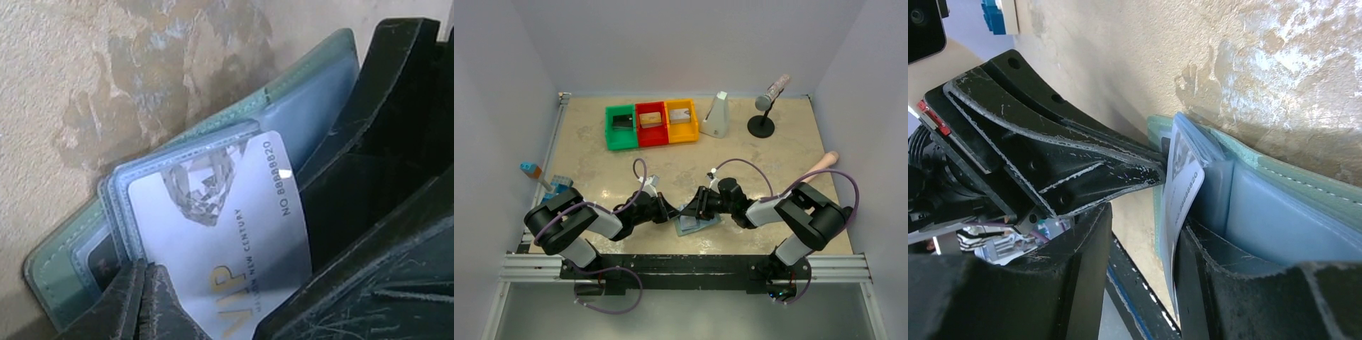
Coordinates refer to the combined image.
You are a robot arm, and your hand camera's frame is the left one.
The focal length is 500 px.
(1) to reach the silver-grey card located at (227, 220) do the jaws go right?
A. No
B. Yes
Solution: B. Yes
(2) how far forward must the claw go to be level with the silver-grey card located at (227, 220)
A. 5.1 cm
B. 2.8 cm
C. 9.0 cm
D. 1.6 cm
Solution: D. 1.6 cm
